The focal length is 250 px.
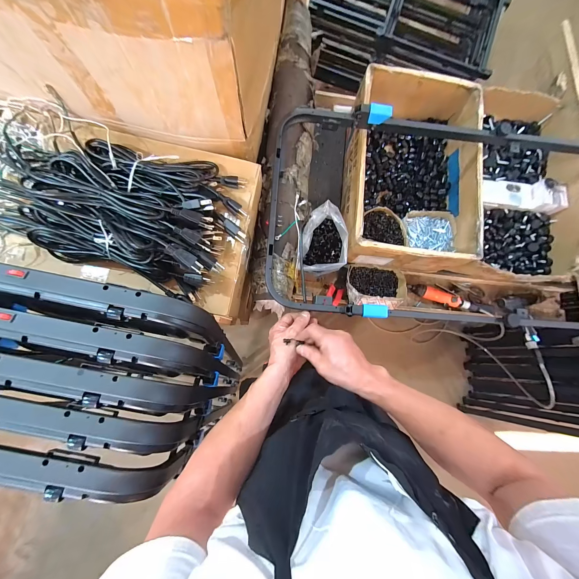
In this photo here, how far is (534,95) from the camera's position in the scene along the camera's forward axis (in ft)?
2.67

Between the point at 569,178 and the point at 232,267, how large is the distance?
1090mm

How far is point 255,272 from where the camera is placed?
0.61m

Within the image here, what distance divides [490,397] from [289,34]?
1.76 m

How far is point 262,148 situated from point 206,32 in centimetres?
33.0

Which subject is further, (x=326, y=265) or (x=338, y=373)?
(x=326, y=265)

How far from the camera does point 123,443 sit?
0.38 meters

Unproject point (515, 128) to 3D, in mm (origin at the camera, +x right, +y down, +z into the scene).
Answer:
(796, -569, 883)

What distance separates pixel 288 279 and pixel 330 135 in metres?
0.57

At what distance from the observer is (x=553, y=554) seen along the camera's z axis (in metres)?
0.22

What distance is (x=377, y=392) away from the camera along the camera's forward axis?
0.40 meters

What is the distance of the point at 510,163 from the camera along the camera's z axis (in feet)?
2.84

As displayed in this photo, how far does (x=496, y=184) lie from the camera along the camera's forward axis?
838 millimetres

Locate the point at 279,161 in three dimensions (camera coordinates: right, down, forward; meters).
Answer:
(-0.024, -0.305, 0.595)

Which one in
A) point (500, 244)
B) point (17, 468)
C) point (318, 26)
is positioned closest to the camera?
point (17, 468)

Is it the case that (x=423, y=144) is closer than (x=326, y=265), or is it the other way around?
(x=326, y=265)

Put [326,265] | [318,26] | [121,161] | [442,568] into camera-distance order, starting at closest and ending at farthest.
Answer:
[442,568], [121,161], [326,265], [318,26]

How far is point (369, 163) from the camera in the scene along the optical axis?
32.62 inches

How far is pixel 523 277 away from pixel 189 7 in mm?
932

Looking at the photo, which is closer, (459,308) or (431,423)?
(431,423)

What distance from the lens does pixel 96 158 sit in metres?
0.49

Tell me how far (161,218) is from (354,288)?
52.3 centimetres

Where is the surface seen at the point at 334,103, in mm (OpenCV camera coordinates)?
(161, -673, 905)
